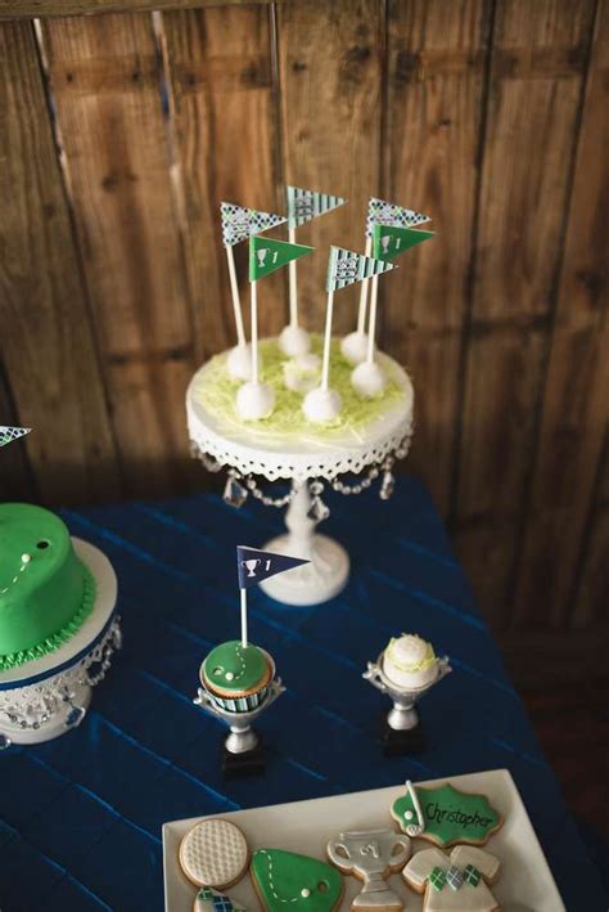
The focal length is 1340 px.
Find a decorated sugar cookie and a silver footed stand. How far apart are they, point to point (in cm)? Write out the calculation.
Decorated sugar cookie: at (446, 816), depth ~ 123.1 cm
Silver footed stand: at (402, 706), depth ~ 129.8 cm
Offset across the image ~ 9.4 cm
Depth offset = 129.8 - 123.1 = 6.7 cm
Straight-line distance = sqrt(offset across the image**2 + depth offset**2) = sqrt(9.4**2 + 6.7**2) = 11.5 cm
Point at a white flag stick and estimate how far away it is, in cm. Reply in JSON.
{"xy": [235, 296], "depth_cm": 134.2}
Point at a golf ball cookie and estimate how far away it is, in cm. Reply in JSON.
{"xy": [215, 854], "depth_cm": 120.7}
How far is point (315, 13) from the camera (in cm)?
136.3
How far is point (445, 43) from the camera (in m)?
1.39
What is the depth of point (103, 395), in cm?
158.9
